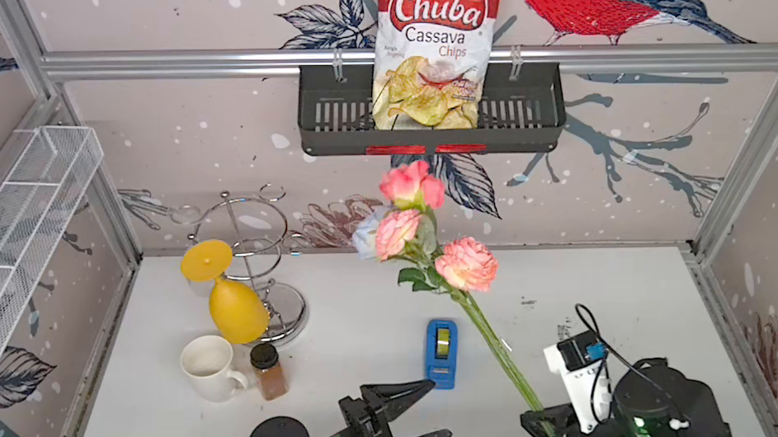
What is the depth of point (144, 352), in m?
1.073
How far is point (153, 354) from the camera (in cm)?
107.9
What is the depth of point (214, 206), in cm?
96.9
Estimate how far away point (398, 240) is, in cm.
72.6
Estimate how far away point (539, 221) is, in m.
1.237
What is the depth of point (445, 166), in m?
1.141
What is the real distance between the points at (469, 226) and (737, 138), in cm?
50.9
